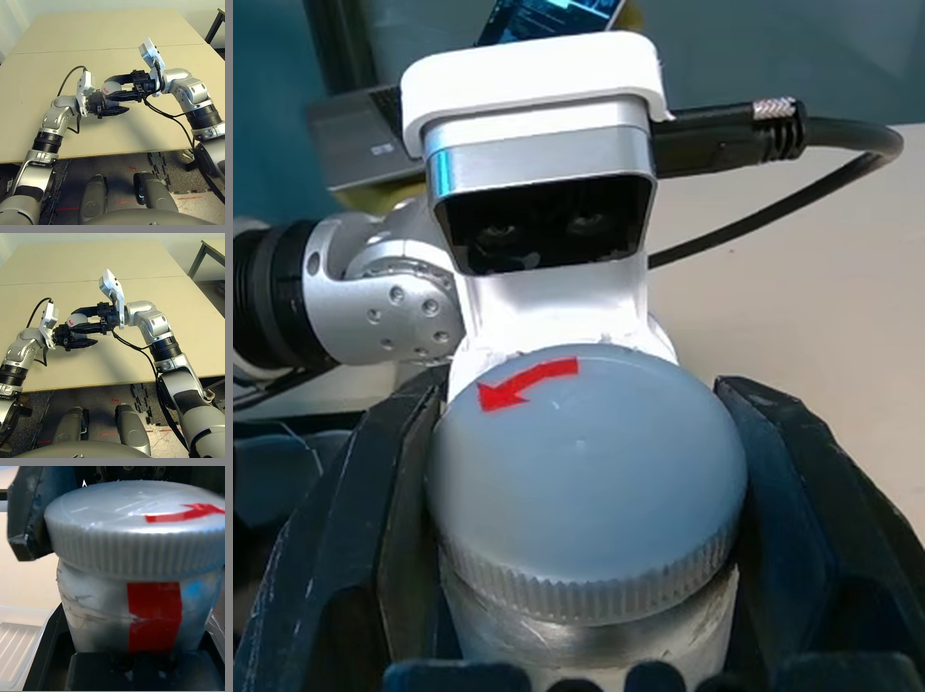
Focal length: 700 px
[request] Is the ribbed grey round cap located at x=585, y=473 further away from the camera than the surface at x=627, y=197? True or false?
[reply] False.
[request] At what distance from the camera does the surface at x=484, y=512 appear? No need to be exact.
[reply] Approximately 0.10 m.
[request] How far would I have to move to get from the surface at x=260, y=133 to the ribbed grey round cap located at x=585, y=473 in a straight line? No need to be exact.
[reply] Approximately 1.03 m.
[request] When you look at this picture and think about how far things are from the camera, which would you say is nearer, the surface at x=793, y=607 or the surface at x=260, y=133?
[reply] The surface at x=793, y=607.
[request] The surface at x=237, y=59: more than 2 m from the lens or not? True or false?
[reply] False.
[request] what is the distance from camera to the surface at x=384, y=260 minus the distance to the surface at x=532, y=207
No need to be exact.
[reply] Approximately 0.08 m.
[request] Please determine how far apart the surface at x=627, y=197 and the surface at x=484, y=512 are. No need to be exact.
[reply] Approximately 0.09 m.
